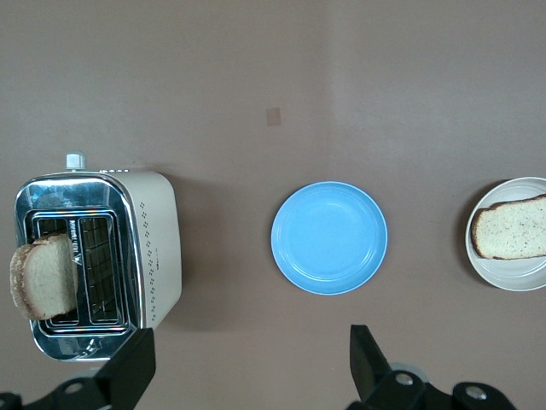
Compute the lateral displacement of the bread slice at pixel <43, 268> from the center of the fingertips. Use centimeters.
left by 26.9 centimeters
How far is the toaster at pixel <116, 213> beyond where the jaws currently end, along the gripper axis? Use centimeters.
24.4 centimeters
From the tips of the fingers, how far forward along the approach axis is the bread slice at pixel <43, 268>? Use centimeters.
22.6 centimeters
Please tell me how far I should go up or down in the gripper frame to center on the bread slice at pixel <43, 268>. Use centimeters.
down by 3.0 centimeters
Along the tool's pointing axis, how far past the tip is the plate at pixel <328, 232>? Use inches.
16.3 inches
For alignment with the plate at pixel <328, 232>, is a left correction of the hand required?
no
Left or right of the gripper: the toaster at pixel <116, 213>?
left
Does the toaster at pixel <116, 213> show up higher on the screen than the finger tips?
yes
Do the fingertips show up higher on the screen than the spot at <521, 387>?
yes
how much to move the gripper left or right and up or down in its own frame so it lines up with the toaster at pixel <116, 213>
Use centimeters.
left by 18.6 centimeters, then up by 3.5 centimeters
